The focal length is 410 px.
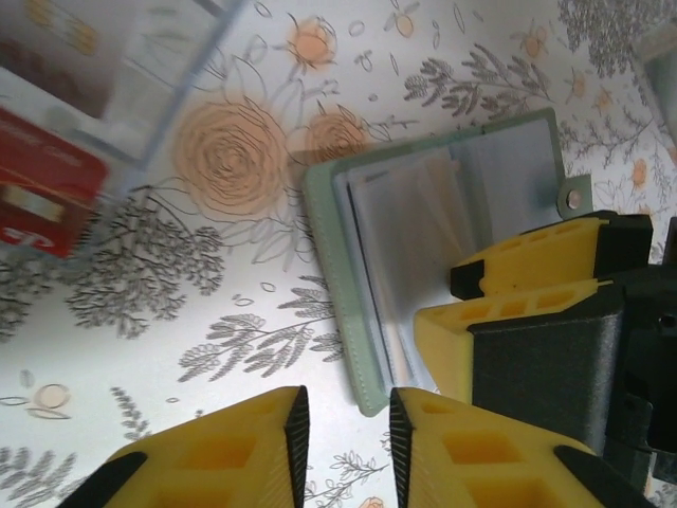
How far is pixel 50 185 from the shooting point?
8.6 cm

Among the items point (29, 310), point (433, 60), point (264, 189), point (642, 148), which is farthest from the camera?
point (642, 148)

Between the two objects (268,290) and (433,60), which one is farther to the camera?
(433,60)

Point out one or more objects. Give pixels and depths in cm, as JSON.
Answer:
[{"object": "card holder", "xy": [349, 307], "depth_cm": 16.0}, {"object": "red card", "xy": [48, 196], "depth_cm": 8.9}]

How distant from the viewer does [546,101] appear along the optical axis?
23.1 cm

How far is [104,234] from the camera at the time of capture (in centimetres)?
12.3

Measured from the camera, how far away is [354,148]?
16.7 cm

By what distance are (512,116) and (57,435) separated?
0.235m

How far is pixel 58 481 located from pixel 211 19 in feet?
0.496

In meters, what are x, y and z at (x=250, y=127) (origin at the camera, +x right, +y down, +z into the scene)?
(-0.032, -0.045, 0.145)

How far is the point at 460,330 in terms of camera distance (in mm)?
121

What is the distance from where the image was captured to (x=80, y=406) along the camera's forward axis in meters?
0.123

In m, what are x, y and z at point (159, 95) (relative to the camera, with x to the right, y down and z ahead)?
(-0.058, -0.050, 0.129)

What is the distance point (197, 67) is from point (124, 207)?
0.170ft

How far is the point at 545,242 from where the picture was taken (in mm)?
163

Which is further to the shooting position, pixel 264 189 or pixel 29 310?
pixel 264 189

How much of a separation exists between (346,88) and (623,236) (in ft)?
0.389

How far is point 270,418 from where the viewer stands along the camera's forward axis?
0.245 ft
